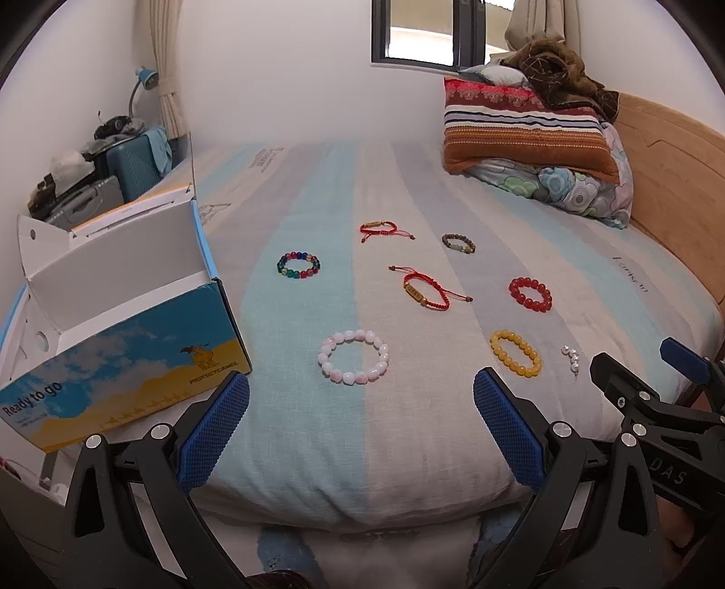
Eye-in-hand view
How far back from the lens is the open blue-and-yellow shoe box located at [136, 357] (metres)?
0.172

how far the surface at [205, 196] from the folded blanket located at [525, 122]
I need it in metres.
1.091

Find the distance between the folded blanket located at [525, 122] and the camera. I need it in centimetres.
70.0

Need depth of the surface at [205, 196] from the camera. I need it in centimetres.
71.4

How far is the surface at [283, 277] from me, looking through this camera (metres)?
0.380

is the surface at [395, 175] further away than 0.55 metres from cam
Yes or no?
Yes.

